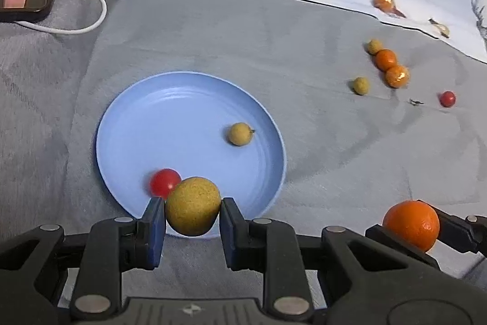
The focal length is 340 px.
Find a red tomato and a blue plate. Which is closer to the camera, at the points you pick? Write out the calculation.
Red tomato: pixel (164, 179), depth ~ 31.3 cm
Blue plate: pixel (171, 120), depth ~ 37.5 cm
Depths: 31.3 < 37.5
Answer: red tomato
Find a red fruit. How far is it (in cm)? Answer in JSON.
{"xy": [447, 99], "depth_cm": 47.7}
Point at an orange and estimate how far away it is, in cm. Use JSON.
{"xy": [414, 220], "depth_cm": 15.9}
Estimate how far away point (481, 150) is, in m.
0.435
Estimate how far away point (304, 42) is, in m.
0.503
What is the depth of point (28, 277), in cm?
6.4
